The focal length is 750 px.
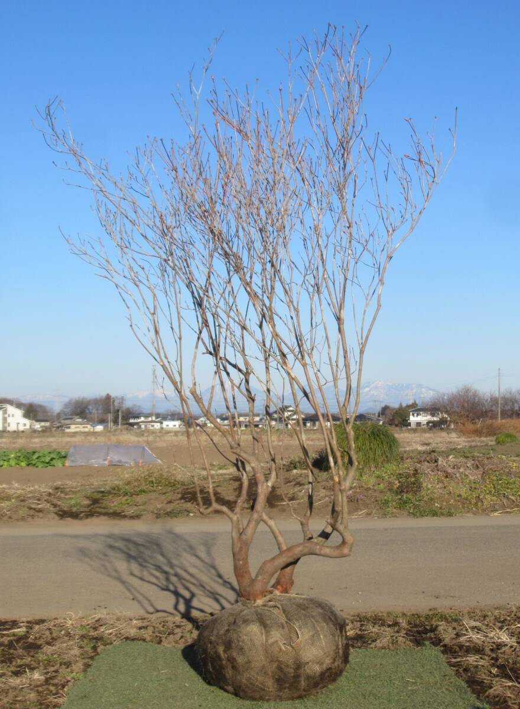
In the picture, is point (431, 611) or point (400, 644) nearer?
point (400, 644)

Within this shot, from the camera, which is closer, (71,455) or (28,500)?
(28,500)

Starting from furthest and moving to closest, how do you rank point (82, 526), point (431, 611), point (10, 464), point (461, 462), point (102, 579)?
point (10, 464), point (461, 462), point (82, 526), point (102, 579), point (431, 611)

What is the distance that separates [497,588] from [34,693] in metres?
4.38

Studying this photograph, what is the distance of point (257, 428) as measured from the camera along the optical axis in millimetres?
5758

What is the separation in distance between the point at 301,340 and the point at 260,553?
4.65 m

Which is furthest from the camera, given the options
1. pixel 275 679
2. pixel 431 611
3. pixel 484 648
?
pixel 431 611

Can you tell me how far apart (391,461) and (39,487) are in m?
6.46

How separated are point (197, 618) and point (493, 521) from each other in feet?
19.5

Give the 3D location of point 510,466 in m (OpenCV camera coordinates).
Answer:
(4.35, 1.94, 12.91)

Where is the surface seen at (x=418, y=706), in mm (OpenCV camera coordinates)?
(880, 1951, 4133)

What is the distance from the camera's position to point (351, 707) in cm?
412

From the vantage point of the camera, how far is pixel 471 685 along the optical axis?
4434mm

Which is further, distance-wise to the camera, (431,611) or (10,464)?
(10,464)

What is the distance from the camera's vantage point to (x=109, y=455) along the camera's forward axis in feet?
74.1

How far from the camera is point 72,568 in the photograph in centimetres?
805

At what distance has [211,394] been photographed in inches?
192

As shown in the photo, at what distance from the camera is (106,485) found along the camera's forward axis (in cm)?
1362

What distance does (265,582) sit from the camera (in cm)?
465

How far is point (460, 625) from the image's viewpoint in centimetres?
555

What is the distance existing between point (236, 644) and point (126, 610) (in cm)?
234

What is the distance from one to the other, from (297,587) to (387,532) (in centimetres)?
304

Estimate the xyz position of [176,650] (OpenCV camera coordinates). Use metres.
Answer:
(-0.58, 2.05, 5.17)
